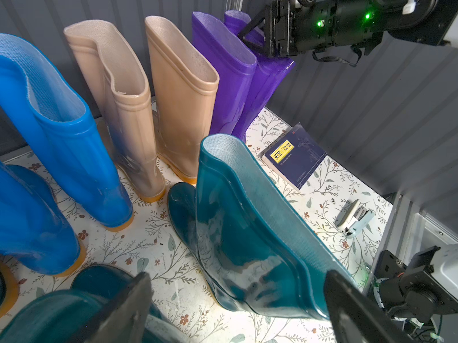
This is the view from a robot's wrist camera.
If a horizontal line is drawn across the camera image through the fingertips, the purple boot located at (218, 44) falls above it.
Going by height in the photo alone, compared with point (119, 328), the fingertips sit higher.
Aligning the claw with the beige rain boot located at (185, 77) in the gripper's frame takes 6.6 centimeters to the left and 7.6 centimeters up.
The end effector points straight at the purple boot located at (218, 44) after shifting 2.7 centimeters to the left and 11.7 centimeters up.
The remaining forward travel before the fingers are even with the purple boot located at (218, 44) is 28.1 centimeters.
